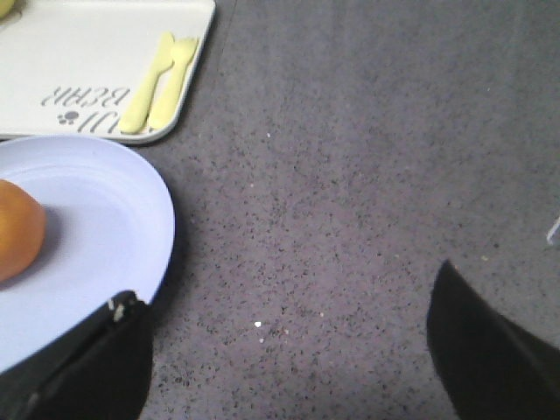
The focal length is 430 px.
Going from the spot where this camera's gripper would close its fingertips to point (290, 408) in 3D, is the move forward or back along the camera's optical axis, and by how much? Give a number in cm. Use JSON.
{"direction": "forward", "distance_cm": 13.3}

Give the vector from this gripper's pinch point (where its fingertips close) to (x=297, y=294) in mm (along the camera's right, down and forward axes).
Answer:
(11, 32, 177)

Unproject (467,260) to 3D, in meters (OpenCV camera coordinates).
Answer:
(0.134, 0.042, 0.304)

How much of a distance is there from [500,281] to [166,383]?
0.227m

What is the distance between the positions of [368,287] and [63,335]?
23.2 centimetres

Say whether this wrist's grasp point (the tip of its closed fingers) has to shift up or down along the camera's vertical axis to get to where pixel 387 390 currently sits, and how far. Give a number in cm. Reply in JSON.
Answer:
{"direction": "down", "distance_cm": 7.9}

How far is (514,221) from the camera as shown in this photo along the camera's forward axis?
32.3cm

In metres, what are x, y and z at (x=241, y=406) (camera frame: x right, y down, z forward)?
(-0.021, 0.120, 0.251)

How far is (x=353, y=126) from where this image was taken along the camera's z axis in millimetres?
394

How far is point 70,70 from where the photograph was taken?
46.0cm

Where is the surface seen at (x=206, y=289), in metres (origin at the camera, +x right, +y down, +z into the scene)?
(-0.049, 0.062, 0.299)

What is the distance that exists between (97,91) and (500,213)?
0.384 meters

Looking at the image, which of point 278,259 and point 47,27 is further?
point 47,27

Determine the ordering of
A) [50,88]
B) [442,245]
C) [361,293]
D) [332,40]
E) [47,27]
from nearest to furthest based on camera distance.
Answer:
[361,293] → [442,245] → [50,88] → [332,40] → [47,27]

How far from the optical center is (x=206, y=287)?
30.0 centimetres

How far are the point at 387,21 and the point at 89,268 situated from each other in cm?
41.4

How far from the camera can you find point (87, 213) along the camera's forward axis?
1.116ft

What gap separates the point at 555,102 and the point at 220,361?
0.375m

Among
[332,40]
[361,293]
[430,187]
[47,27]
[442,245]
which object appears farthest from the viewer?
[47,27]

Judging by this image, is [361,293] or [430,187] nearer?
[361,293]

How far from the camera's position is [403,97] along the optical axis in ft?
1.366

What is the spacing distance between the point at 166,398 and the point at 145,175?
6.28 inches

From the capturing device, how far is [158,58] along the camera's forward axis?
0.462 meters

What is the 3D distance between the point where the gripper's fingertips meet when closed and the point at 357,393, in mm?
165

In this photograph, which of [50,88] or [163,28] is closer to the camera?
[50,88]

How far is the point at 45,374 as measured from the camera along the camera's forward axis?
76 mm

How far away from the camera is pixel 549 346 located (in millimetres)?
81
